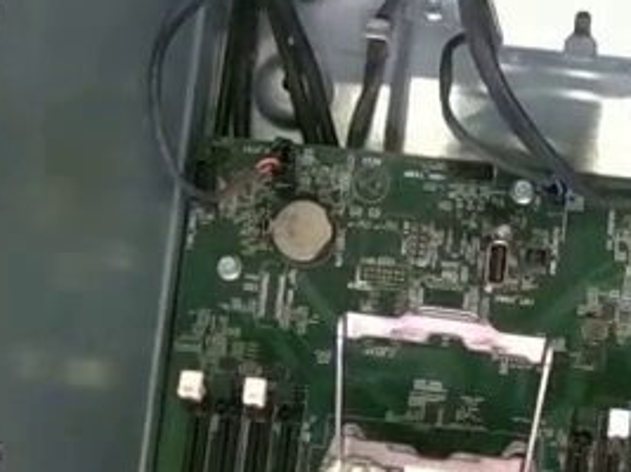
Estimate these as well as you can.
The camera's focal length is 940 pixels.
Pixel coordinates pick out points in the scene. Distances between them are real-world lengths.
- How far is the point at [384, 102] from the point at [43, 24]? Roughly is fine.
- Roughly 15 centimetres.
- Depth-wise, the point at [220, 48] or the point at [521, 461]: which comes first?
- The point at [521, 461].
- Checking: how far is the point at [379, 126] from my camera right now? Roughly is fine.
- Roughly 34 centimetres.
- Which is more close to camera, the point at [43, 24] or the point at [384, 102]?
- The point at [43, 24].
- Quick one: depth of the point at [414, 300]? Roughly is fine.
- Roughly 31 centimetres.
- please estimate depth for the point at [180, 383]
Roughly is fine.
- Roughly 30 centimetres.
